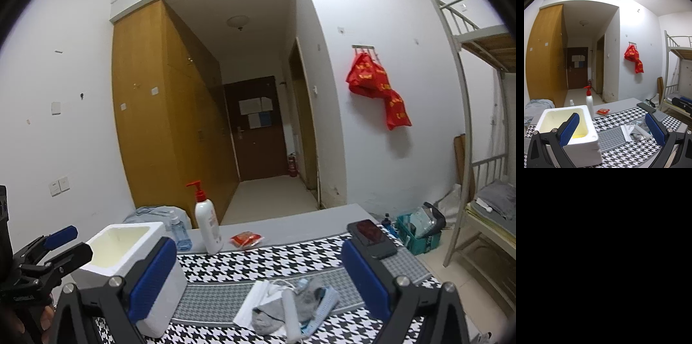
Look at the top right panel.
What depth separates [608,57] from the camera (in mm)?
1925

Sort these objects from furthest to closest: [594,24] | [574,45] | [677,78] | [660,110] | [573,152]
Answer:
[574,45] → [594,24] → [677,78] → [660,110] → [573,152]

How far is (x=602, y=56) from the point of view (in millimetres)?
2543

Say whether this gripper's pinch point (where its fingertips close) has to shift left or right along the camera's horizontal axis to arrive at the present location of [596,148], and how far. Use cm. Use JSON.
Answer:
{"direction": "left", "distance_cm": 3.6}

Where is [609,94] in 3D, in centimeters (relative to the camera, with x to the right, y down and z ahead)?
(4.6, 25.3, 197.7)

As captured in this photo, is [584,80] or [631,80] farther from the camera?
[584,80]

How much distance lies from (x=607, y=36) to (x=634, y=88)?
1.538 metres

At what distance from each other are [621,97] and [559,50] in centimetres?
196.9

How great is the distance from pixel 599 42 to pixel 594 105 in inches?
82.08

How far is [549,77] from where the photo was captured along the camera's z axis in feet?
3.643

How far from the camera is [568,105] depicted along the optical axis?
2.073 metres

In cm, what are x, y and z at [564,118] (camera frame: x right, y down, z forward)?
(-17.0, 12.8, 25.0)

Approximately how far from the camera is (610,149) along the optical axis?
23.4 cm

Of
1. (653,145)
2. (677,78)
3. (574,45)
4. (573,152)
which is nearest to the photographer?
(573,152)

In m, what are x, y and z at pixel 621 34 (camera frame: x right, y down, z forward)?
(0.252, -0.999, 1.348)

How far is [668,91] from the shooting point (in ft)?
4.667

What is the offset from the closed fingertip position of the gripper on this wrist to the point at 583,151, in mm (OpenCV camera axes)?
(-67, 108, 0)

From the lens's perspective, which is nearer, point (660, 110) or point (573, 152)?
point (573, 152)

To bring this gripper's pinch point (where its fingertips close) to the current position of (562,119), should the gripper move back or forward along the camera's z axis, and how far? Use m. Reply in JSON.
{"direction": "forward", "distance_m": 0.121}

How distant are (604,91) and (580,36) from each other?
2.920 meters

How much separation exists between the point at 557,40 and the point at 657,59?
8.639 feet

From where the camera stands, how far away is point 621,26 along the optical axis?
130.7cm

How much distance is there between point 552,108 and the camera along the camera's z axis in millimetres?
1092

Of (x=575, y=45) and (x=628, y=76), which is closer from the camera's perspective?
(x=628, y=76)

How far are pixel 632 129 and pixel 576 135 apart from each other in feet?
0.901

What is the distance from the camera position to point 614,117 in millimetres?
458

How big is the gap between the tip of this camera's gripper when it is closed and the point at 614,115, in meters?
0.388
